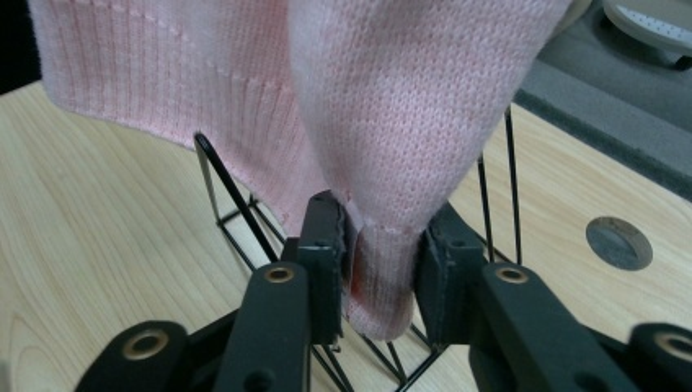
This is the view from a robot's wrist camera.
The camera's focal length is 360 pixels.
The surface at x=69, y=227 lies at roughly 301 millimetres from the camera.
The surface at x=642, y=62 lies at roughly 1362 millimetres from the camera.
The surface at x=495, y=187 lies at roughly 322 millimetres from the camera.
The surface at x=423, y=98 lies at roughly 72 millimetres from the camera.
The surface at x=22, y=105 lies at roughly 391 millimetres from the camera.
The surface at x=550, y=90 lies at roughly 1281 millimetres from the camera.
